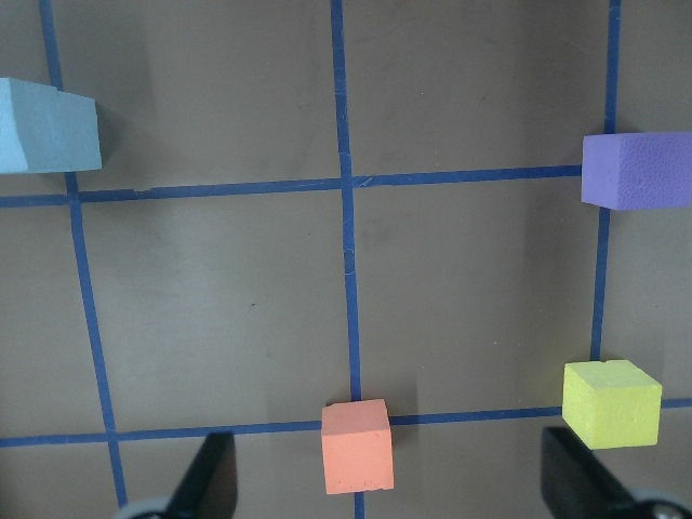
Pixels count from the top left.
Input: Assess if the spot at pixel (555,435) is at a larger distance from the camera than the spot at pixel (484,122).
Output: no
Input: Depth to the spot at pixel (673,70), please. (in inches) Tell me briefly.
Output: That's 17.1 inches.
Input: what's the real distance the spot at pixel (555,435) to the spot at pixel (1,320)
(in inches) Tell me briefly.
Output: About 20.0 inches apart.
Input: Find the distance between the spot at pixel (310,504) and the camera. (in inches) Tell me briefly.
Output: That's 20.5 inches.
